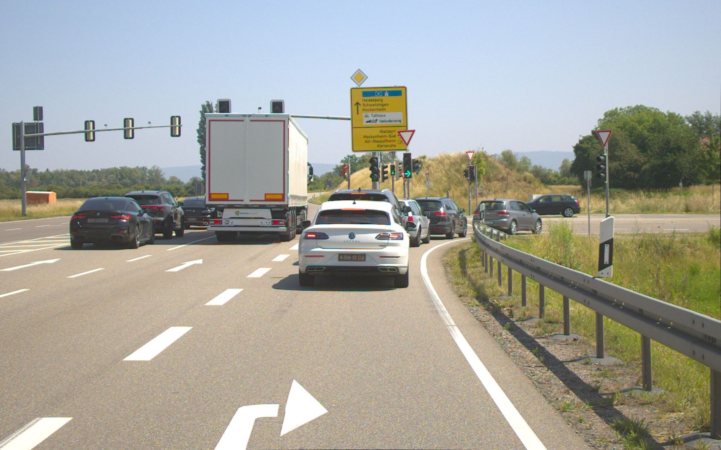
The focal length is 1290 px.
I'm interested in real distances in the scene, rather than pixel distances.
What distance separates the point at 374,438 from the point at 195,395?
2.11m

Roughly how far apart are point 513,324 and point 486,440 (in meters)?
7.83

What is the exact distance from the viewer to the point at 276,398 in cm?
968

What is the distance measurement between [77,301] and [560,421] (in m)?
10.8

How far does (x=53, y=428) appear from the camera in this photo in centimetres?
838

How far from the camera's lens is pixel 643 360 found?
12068mm

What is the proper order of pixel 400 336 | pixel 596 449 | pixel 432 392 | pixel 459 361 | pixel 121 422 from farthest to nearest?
pixel 400 336 > pixel 459 361 > pixel 432 392 > pixel 121 422 > pixel 596 449

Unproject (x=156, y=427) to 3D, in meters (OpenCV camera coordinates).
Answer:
(-1.32, 1.35, 8.46)

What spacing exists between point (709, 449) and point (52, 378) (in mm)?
5514

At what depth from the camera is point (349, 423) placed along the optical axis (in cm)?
863

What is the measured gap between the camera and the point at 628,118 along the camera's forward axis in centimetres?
5435

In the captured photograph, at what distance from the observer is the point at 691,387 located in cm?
987

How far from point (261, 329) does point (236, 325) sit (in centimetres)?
56

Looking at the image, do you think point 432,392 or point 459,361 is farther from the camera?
point 459,361

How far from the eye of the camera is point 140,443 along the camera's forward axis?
7913 mm

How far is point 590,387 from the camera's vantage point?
1065 centimetres

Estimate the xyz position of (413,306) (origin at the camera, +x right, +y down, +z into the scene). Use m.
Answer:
(0.77, 1.19, 17.84)

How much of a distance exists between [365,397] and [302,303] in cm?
814

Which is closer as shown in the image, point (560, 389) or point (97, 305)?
point (560, 389)

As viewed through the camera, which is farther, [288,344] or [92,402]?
[288,344]

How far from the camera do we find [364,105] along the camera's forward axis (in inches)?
2367

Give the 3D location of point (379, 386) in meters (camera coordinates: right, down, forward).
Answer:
(0.17, 1.32, 10.23)

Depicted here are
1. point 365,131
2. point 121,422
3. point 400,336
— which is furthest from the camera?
point 365,131
